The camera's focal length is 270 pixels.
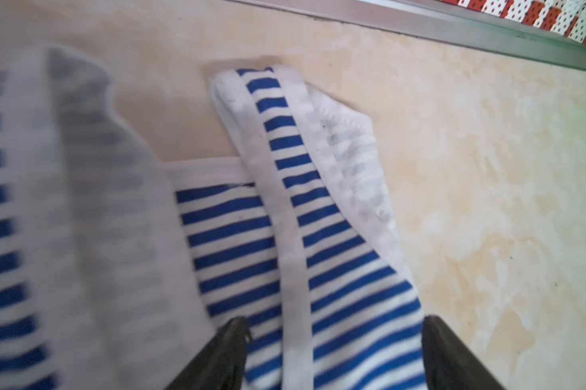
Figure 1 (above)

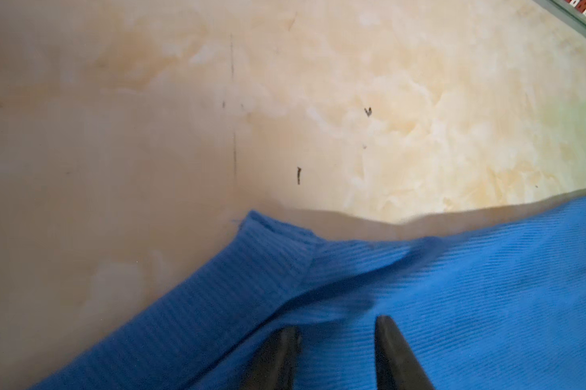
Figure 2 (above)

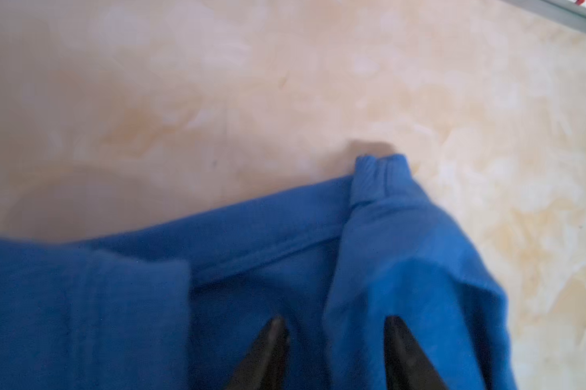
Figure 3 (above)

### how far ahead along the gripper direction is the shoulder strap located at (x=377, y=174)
4.8cm

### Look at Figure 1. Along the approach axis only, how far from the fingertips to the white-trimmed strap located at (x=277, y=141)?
7.3cm

